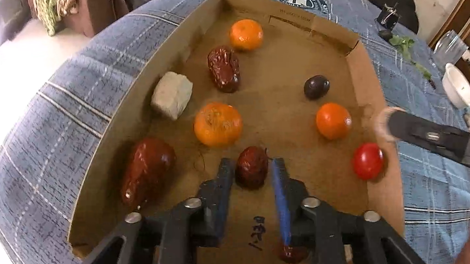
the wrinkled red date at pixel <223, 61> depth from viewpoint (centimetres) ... 16.1
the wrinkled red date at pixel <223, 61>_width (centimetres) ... 2.5
